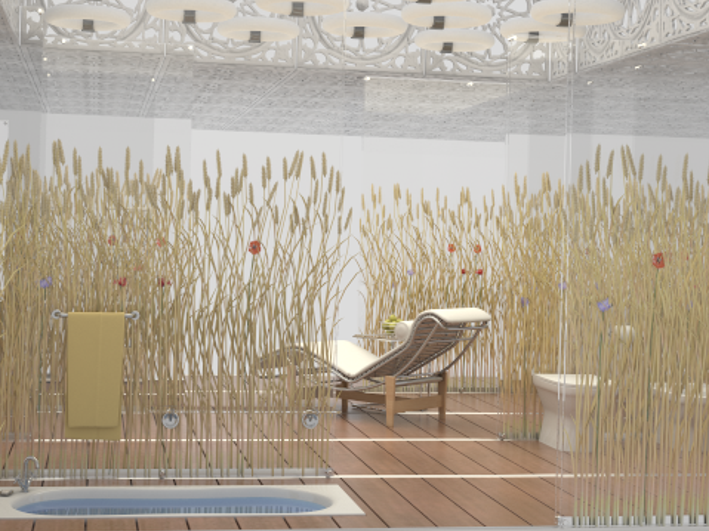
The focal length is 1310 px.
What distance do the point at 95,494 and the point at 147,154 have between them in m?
1.73

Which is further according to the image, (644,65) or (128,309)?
(128,309)

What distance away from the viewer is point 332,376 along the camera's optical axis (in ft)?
22.8

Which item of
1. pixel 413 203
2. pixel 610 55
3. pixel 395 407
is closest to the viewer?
pixel 610 55

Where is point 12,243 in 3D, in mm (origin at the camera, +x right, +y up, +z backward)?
(-1729, 113, -6613)

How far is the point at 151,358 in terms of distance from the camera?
6762 mm

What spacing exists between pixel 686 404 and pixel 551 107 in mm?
2970

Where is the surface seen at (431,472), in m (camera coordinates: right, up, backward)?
(0.42, -1.13, -7.22)

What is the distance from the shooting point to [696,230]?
5.98m

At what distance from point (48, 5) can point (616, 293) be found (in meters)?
3.17

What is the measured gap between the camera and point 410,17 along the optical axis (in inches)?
401

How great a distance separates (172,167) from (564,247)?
2.10 meters

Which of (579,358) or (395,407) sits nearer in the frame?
(579,358)

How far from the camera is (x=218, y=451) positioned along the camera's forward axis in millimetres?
6844

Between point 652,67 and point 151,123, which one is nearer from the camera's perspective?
point 652,67

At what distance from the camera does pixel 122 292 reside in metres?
6.73

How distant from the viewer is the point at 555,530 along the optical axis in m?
5.91

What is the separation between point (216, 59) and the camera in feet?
22.3

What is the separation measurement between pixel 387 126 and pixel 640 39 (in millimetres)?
5000

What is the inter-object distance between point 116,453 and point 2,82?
77.8 inches

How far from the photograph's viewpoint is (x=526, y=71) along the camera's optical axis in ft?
27.6

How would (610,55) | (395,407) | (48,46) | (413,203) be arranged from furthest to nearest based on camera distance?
(413,203)
(395,407)
(48,46)
(610,55)

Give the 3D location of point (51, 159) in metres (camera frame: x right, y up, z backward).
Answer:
(-1.54, 0.54, -6.64)
